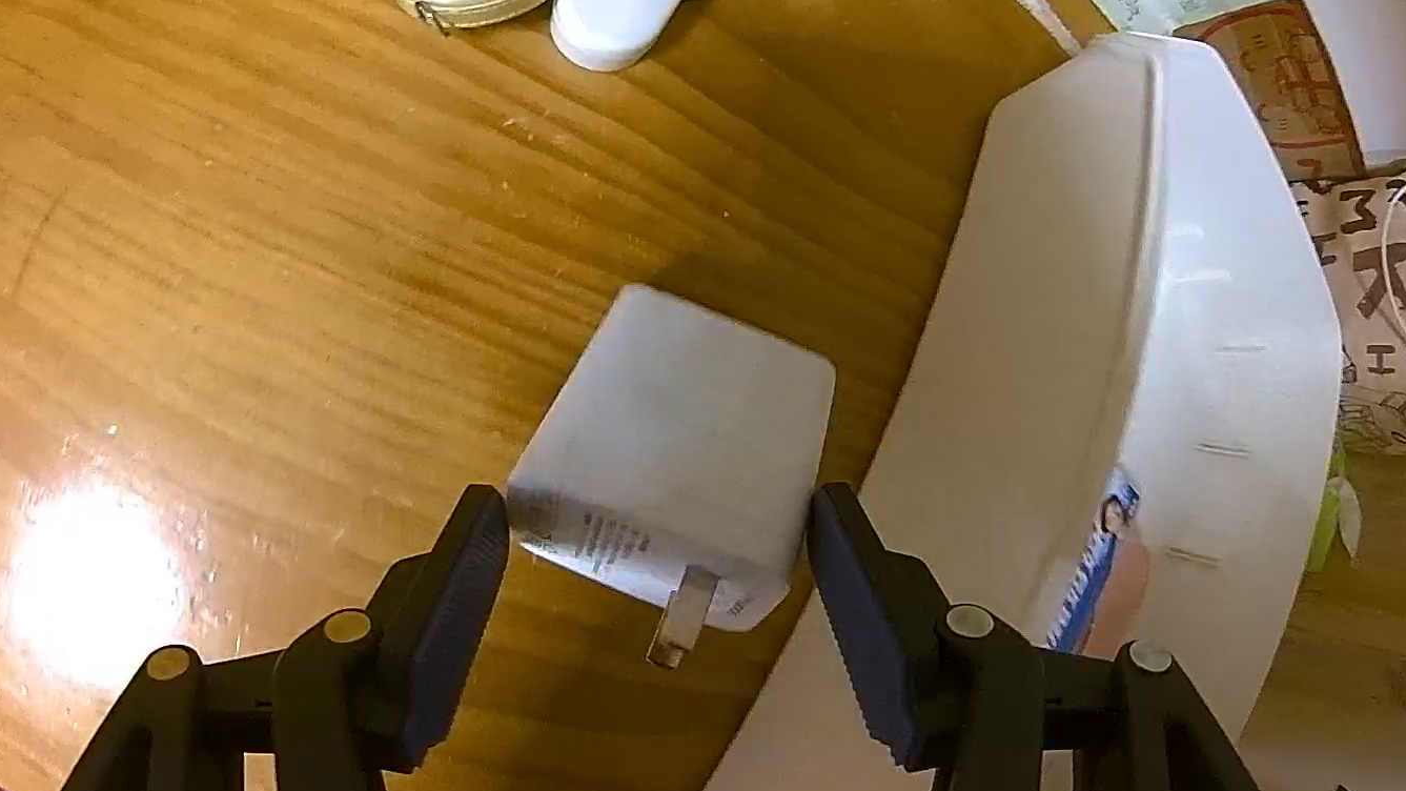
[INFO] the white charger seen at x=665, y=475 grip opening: 5.3 centimetres
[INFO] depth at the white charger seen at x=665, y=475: 11.3 centimetres
